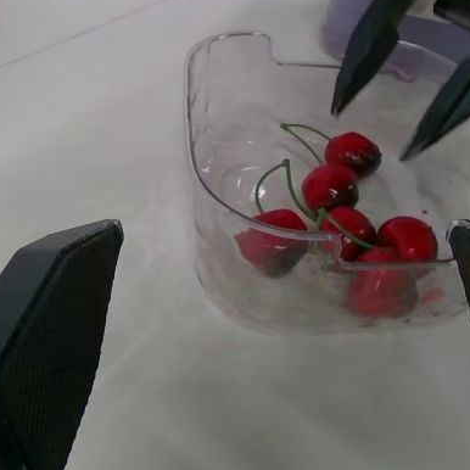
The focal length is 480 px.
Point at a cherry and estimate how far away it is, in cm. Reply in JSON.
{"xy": [353, 151], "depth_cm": 27.8}
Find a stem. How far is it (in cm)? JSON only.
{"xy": [285, 127], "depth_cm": 30.6}
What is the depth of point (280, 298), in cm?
21.7
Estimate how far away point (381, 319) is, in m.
0.218
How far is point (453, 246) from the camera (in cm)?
10.3
